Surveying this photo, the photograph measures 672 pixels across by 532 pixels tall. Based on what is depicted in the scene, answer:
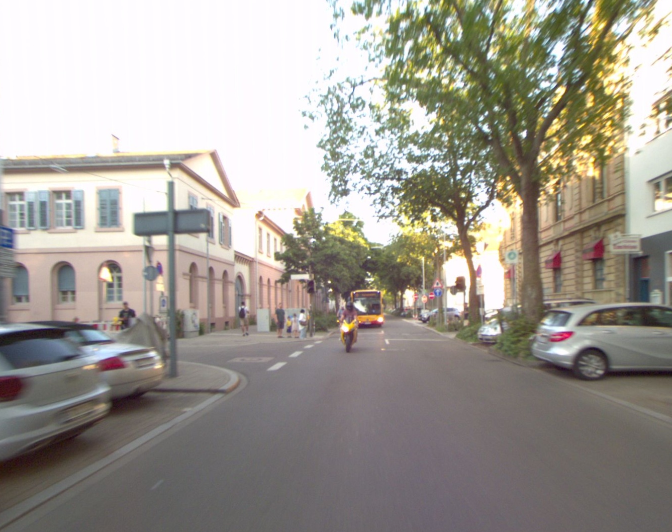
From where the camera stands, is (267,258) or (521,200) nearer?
(521,200)

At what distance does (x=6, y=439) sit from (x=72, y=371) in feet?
3.50

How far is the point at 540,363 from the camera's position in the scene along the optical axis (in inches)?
378

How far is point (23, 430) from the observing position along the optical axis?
13.4ft

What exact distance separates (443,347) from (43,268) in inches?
789

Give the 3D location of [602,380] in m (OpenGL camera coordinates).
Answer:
(5.32, -2.29, -8.71)

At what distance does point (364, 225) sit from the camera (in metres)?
70.2

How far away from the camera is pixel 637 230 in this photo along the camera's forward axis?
1797 centimetres

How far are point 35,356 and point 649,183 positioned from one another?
1996 cm

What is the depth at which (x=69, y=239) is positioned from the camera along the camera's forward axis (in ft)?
77.6

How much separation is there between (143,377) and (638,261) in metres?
18.8

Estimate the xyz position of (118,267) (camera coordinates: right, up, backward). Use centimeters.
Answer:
(-1089, -18, -2362)

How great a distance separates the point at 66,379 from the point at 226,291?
1041 inches

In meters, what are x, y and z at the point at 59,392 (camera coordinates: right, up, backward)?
(-2.75, -1.28, -4.55)

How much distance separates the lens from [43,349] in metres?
4.93

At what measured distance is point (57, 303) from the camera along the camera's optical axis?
23699mm

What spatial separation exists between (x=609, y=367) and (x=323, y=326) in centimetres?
2187

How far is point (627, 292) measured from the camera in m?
18.3

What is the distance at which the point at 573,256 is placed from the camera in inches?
932

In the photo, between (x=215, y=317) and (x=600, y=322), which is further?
(x=215, y=317)

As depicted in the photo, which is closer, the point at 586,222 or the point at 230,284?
the point at 586,222

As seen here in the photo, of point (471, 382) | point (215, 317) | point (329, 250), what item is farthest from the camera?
point (329, 250)

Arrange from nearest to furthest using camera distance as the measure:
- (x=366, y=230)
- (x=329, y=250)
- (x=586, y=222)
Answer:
(x=586, y=222)
(x=329, y=250)
(x=366, y=230)
